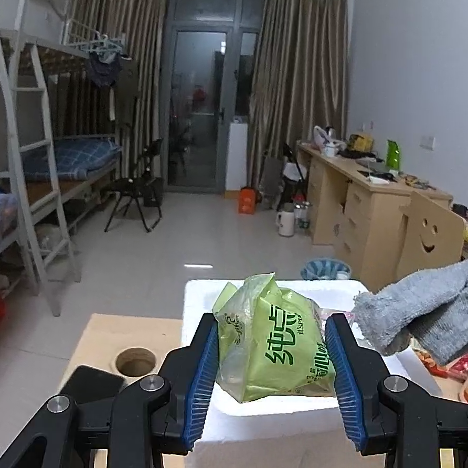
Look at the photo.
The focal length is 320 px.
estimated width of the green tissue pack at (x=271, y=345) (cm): 3.3
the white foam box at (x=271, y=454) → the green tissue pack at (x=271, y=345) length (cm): 11.8
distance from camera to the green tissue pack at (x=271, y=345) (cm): 9.2
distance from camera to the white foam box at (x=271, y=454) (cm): 16.0
